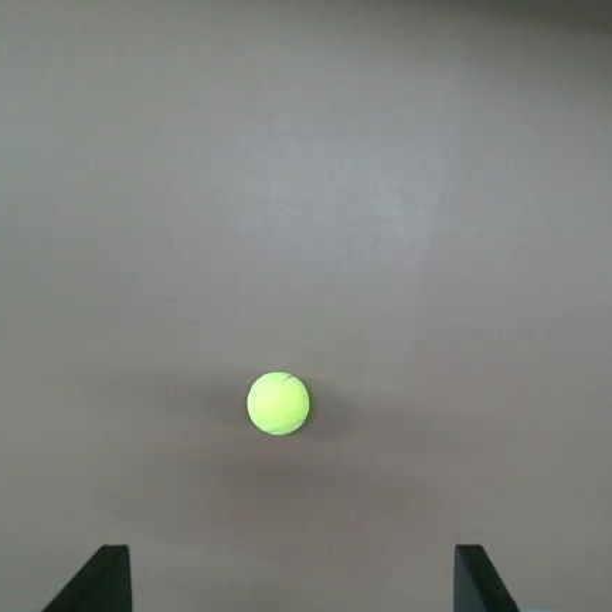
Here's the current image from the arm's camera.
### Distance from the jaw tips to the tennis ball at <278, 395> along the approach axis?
The approach-axis offset between the TCP and the tennis ball at <278, 395> is 15.6 in.

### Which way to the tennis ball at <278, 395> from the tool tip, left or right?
The side of the gripper that the tennis ball at <278, 395> is on is the left.

